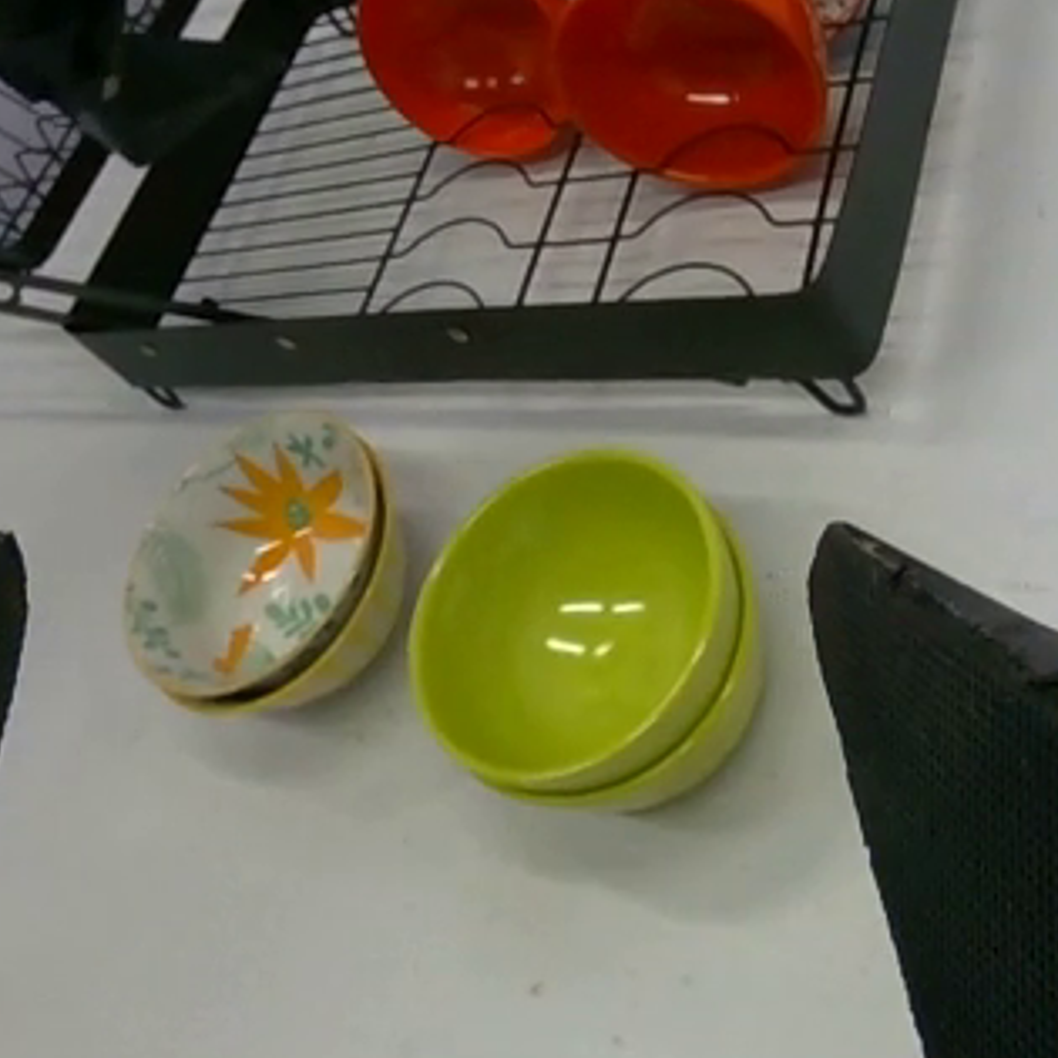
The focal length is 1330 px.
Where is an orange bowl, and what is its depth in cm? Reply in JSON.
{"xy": [458, 11], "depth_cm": 62.7}
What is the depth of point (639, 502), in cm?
41.9
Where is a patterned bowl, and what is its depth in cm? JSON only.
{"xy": [256, 555], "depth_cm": 55.1}
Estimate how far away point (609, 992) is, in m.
0.394
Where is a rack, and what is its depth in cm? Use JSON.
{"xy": [310, 246], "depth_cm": 69.7}
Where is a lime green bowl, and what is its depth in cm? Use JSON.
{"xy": [579, 609], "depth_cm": 44.0}
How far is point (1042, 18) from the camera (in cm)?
51.5
